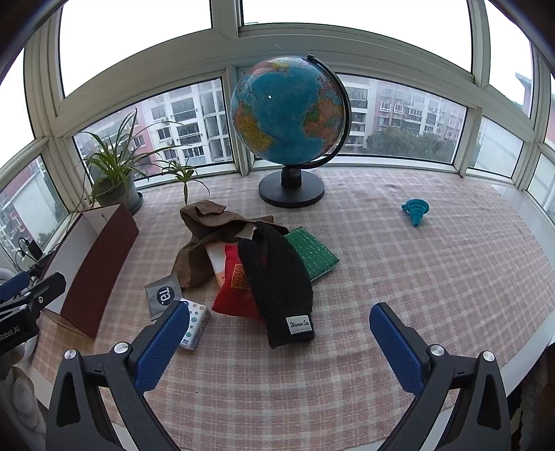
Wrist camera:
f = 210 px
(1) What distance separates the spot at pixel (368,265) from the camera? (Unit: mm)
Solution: 371 millimetres.
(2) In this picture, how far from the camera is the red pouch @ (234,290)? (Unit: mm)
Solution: 276 millimetres.
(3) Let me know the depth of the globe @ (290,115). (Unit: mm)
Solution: 305 millimetres.
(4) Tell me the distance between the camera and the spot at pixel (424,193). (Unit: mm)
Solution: 534 millimetres.
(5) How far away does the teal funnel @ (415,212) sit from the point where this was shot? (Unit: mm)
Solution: 436 millimetres.
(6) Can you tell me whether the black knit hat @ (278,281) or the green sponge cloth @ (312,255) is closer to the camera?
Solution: The black knit hat.
